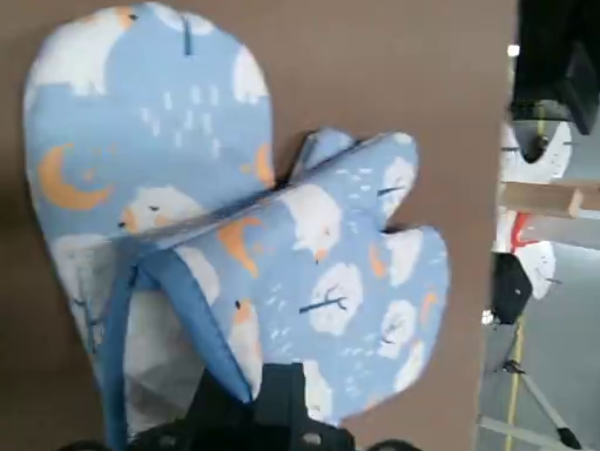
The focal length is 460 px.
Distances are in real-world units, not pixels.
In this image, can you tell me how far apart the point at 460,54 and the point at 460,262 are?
6.61 inches

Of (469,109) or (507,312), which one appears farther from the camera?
(507,312)

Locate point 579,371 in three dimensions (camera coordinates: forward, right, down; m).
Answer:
(3.460, 2.127, 1.117)

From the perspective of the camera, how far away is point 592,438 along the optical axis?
408.7 cm

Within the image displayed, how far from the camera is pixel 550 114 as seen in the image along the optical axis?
210.8cm

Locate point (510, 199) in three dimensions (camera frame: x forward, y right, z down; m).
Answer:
(1.854, 0.843, -0.104)

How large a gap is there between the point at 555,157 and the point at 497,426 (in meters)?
1.33

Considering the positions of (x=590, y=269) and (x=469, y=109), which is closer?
(x=469, y=109)

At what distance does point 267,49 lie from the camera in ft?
0.76

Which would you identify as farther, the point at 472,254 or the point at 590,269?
the point at 590,269

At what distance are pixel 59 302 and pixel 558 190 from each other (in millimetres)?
1879

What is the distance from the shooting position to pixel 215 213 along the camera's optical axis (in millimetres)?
202

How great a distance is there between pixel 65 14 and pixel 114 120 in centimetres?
4.6

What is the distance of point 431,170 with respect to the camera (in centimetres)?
34.6

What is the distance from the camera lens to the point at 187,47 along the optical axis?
180 millimetres

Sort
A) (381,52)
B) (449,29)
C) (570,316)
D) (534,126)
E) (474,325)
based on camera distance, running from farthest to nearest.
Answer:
(570,316), (534,126), (474,325), (449,29), (381,52)

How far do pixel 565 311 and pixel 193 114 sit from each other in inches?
132.69

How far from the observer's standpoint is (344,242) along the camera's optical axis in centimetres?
23.0

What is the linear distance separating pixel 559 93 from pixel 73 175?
0.87 meters

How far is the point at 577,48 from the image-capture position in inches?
31.24

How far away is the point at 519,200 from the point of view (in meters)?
1.82

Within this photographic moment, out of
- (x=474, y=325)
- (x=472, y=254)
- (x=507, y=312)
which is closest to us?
(x=472, y=254)

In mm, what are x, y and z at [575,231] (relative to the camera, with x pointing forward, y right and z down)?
(1904, 1138, 29)
